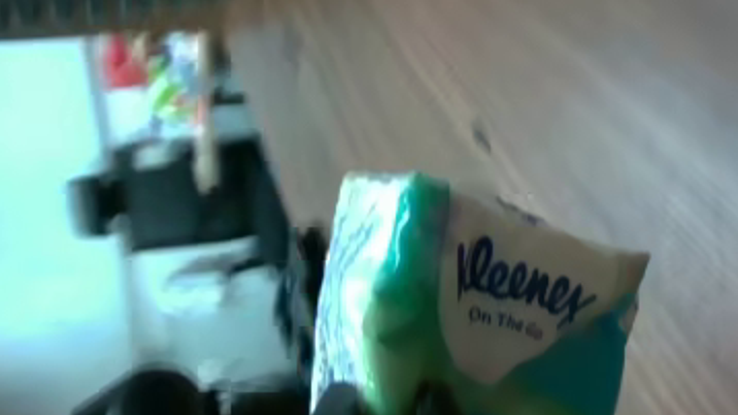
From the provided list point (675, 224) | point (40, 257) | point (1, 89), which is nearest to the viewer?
point (675, 224)

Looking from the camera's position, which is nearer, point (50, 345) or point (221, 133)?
point (221, 133)

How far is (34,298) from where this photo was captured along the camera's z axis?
106.11 inches

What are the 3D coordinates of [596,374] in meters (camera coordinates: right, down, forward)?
(0.033, 0.024, 0.098)

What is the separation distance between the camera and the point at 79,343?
9.203ft

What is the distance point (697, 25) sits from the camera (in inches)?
5.72

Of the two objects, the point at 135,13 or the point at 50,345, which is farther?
the point at 50,345

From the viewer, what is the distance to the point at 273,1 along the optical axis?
52.8 centimetres

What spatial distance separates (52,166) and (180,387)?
7.866ft

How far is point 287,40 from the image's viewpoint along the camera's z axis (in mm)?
502

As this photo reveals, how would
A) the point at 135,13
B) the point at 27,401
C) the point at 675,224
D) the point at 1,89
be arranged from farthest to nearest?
the point at 27,401 → the point at 1,89 → the point at 135,13 → the point at 675,224

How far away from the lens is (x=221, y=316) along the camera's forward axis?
2888 millimetres

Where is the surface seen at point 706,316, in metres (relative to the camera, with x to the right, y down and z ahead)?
(0.080, 0.026, 0.158)

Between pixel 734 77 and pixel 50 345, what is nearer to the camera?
pixel 734 77

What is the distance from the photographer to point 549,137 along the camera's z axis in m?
0.206

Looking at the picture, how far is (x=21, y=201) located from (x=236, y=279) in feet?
2.855

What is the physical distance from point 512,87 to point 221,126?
2.268 m

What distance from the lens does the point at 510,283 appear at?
0.094 meters

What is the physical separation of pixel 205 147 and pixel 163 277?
89.3 centimetres

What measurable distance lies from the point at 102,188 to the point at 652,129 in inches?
96.87

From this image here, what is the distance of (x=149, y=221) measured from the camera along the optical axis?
7.955ft

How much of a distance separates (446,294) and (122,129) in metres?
2.538

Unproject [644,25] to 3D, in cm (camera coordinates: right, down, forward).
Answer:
(6.8, -4.5, 16.1)
